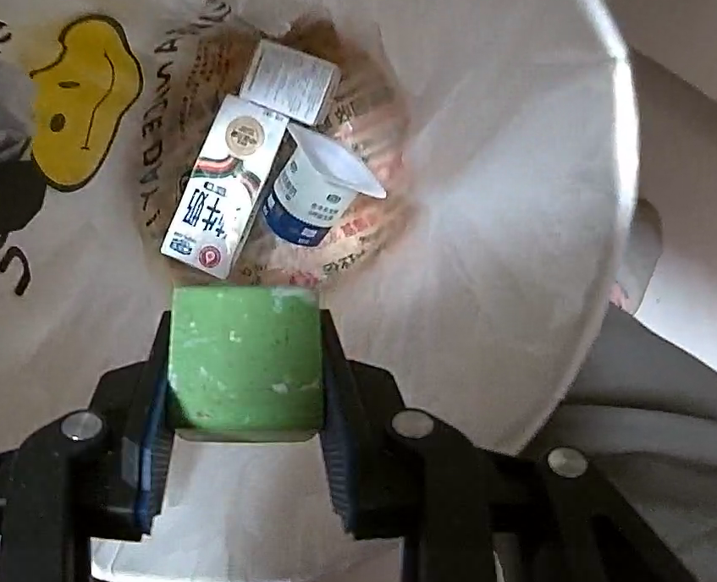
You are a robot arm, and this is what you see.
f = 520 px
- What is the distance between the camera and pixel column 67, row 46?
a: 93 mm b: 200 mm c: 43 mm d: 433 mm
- b: 200 mm
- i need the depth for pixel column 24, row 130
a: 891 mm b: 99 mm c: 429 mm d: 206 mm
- b: 99 mm
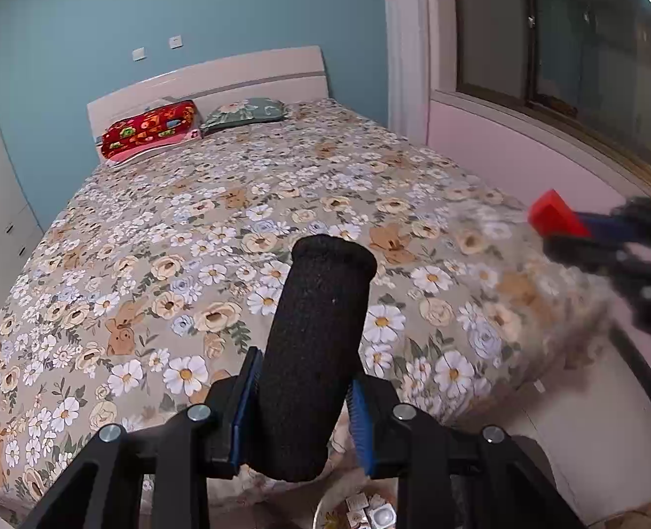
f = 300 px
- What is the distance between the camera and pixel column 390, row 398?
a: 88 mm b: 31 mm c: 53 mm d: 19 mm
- a: 88 mm
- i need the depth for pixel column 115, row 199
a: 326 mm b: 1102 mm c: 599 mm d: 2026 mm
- b: 1102 mm
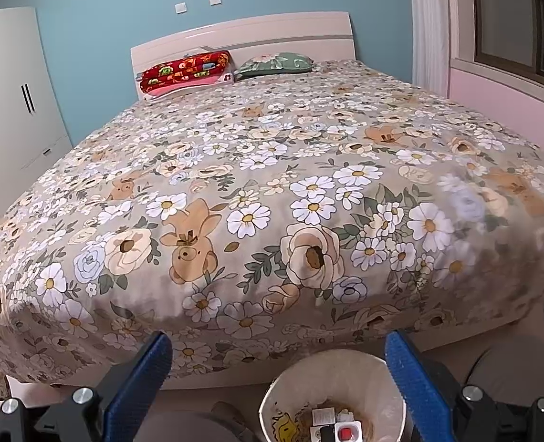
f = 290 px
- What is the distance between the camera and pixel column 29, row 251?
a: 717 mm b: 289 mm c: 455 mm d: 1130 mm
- c: 455 mm
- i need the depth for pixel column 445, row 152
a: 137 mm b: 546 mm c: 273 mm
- b: 546 mm
